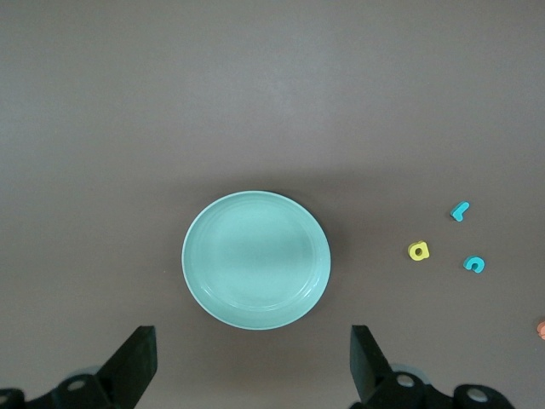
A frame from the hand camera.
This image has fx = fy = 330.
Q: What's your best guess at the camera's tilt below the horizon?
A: approx. 77 deg
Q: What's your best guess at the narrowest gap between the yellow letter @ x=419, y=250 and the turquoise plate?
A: approx. 11.1 cm
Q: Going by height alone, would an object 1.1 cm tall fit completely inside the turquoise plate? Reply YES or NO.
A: YES
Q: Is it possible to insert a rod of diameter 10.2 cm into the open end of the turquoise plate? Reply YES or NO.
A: YES
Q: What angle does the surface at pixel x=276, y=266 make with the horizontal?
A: approx. 2 deg
